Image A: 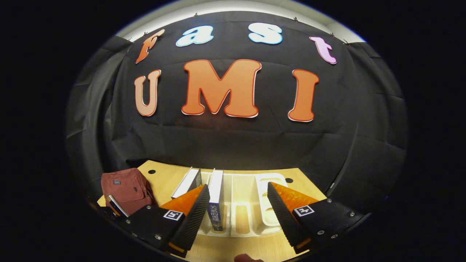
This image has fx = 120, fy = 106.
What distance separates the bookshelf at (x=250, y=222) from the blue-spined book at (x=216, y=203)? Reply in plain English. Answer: Close to 24.8 centimeters.
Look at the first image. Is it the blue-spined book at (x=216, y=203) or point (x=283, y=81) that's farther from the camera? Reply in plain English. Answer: Point (x=283, y=81) lies farther out.
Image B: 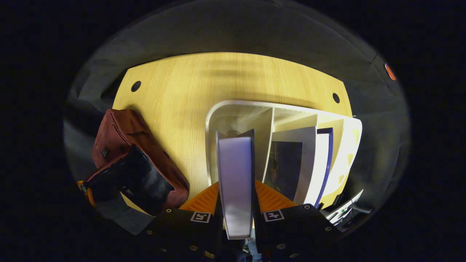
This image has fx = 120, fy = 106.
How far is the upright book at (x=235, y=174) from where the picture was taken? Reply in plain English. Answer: The camera is 11.0 centimeters from the upright book at (x=235, y=174).
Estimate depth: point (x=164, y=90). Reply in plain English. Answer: I'd estimate 32.1 centimeters.
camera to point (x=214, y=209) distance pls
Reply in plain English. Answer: 7.9 centimeters from the camera.
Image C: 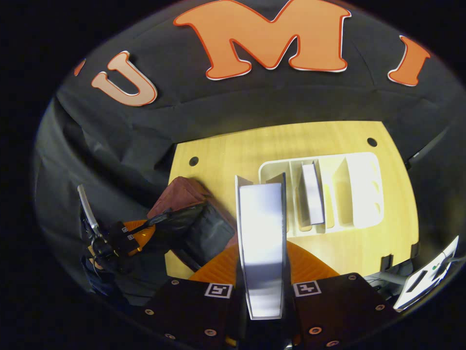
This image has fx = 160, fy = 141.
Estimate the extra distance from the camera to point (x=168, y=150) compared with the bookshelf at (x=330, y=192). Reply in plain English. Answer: Roughly 34.8 centimeters farther from the camera.
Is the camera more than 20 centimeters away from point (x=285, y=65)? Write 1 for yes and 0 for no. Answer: 1
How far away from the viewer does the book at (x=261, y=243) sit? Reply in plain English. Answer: Depth: 10.4 centimeters.
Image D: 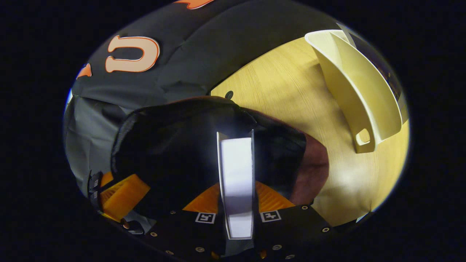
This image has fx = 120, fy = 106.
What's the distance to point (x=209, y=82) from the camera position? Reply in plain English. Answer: About 55.2 centimeters from the camera.
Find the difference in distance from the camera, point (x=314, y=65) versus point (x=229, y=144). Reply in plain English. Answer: That's about 13.1 centimeters.
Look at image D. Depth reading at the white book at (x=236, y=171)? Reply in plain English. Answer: Roughly 11.3 centimeters.
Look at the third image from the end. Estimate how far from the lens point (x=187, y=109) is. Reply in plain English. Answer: Close to 32.4 centimeters.
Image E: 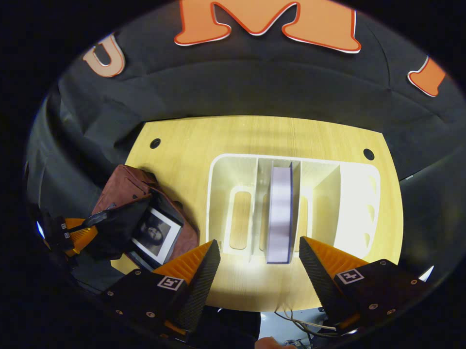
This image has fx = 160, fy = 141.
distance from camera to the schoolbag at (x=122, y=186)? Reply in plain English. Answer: The camera is 40.8 centimeters from the schoolbag at (x=122, y=186).
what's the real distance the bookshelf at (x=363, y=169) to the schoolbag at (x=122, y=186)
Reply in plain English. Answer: Around 63.8 centimeters.
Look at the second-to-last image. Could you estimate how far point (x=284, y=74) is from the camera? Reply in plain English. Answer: About 33.2 centimeters.
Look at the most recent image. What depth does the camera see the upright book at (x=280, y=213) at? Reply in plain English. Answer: I'd estimate 19.3 centimeters.
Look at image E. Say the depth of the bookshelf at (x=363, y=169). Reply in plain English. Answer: About 23.3 centimeters.
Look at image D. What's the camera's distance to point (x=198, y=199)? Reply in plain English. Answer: Looks like 9.8 centimeters.
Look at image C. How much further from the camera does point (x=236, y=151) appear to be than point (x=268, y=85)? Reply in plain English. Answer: 32.0 centimeters farther.
